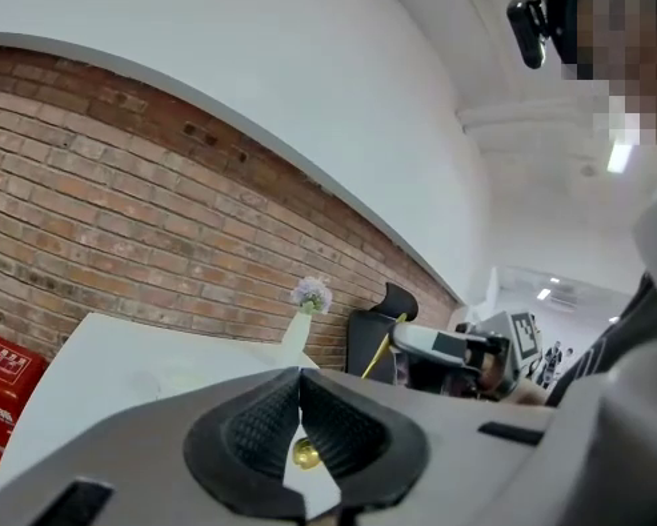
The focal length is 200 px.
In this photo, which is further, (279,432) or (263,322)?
(263,322)

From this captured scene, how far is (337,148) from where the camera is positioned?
674 millimetres

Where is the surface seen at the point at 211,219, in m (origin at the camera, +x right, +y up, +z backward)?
(-0.372, 0.145, -0.571)

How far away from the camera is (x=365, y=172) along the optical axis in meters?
0.784

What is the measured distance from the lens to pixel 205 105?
0.424 metres

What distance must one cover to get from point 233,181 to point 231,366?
23.47 inches

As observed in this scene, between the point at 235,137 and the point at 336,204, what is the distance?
1.637 feet

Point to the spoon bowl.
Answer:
[304, 454]

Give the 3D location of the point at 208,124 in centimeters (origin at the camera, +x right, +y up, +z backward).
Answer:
(-36.9, 45.4, -50.4)

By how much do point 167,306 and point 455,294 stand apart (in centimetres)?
248.8

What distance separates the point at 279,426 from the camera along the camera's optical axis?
3.12 inches

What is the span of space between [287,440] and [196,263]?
24.75 inches

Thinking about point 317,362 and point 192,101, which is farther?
point 317,362

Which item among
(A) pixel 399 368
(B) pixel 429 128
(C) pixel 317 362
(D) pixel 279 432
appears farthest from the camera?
(B) pixel 429 128

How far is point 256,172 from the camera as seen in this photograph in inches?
25.29

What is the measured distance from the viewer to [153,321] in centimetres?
48.7

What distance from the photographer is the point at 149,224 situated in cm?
45.1

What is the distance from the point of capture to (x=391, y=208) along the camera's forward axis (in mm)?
930
